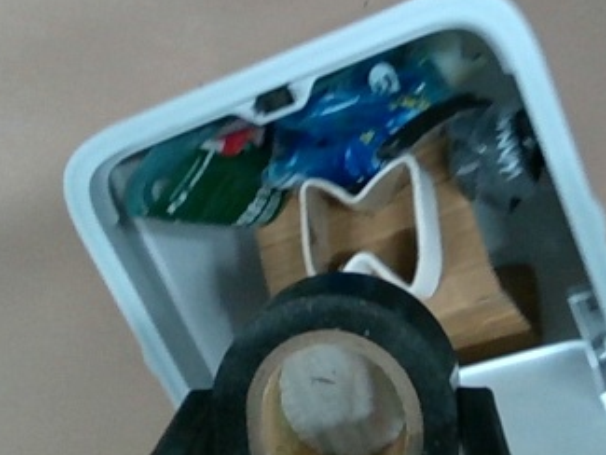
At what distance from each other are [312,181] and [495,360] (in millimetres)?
87

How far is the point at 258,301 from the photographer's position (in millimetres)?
280

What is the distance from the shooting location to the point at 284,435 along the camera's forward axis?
0.159 meters

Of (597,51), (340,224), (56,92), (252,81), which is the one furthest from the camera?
(56,92)

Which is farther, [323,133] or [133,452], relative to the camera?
[133,452]

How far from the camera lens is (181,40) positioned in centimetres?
32.6

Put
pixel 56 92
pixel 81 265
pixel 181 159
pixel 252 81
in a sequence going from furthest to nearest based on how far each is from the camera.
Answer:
pixel 81 265, pixel 56 92, pixel 181 159, pixel 252 81

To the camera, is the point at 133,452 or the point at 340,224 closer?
the point at 340,224

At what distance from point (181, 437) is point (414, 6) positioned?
115mm

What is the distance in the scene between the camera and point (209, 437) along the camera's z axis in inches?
5.94

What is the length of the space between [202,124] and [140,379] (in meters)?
0.226

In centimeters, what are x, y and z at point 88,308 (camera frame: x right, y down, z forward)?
(-11.0, 4.1, 39.3)

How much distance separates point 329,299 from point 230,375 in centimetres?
2.6

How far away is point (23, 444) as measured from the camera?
17.31 inches

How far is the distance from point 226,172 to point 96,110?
141 mm

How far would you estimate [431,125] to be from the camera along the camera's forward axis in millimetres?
223

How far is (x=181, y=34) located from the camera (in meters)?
0.325

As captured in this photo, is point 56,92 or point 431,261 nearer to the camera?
point 431,261

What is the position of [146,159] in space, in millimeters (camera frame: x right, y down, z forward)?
(-47, -21, 225)

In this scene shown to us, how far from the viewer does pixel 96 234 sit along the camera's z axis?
22.7cm

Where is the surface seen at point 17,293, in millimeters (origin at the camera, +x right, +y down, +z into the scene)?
(-148, 33, 401)

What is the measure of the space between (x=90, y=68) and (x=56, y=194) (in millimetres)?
69

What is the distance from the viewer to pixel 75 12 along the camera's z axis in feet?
1.096
